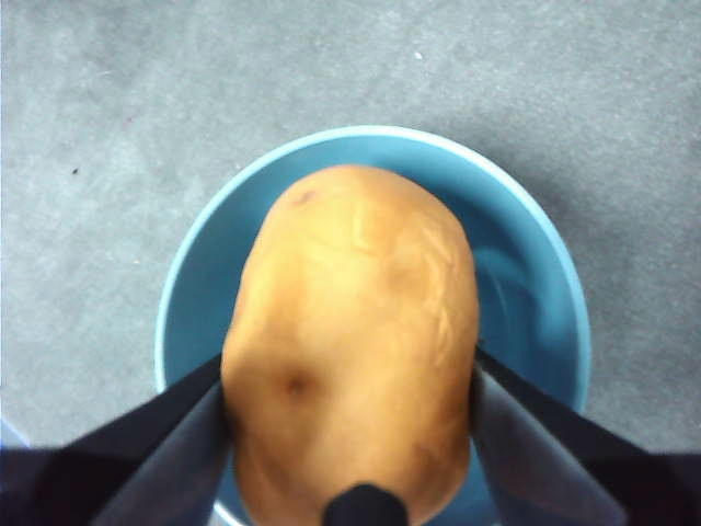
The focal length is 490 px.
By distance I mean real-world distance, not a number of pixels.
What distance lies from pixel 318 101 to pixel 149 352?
0.423ft

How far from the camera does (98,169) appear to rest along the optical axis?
232 mm

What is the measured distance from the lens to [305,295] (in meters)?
0.09

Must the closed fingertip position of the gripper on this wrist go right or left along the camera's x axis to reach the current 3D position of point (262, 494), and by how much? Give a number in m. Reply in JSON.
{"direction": "left", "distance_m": 0.018}

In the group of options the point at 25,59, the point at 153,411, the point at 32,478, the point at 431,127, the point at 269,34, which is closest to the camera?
the point at 32,478

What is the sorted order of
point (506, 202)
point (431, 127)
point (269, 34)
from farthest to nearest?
1. point (269, 34)
2. point (431, 127)
3. point (506, 202)

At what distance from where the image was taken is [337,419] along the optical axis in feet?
0.29

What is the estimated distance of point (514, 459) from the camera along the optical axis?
10.2 cm

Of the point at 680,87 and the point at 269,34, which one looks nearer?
the point at 680,87

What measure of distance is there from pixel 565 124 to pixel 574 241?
0.04m

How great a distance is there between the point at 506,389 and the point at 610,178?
11.0 centimetres

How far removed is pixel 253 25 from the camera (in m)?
0.22

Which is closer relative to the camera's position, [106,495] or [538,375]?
[106,495]

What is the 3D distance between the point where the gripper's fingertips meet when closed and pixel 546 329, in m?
0.06

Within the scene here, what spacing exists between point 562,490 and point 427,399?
27mm

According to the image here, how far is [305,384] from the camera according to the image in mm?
90

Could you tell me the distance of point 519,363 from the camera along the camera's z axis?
0.16 meters

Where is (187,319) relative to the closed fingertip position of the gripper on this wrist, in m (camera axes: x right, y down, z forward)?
(-0.054, -0.008, 0.023)

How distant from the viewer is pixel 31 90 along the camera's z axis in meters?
0.25

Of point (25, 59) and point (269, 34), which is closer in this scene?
point (269, 34)

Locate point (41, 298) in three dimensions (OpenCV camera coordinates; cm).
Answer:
(-14.7, 1.7, 22.9)

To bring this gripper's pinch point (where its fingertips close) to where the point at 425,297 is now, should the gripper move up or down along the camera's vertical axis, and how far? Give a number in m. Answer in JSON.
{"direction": "up", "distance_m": 0.019}

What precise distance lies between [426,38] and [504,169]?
6.4 cm

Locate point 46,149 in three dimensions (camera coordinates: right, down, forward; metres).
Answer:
(-0.152, -0.054, 0.241)

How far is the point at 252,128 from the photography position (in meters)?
0.21

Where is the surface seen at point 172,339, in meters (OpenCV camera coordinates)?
(-0.057, 0.024, 0.151)

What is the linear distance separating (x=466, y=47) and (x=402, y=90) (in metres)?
0.03
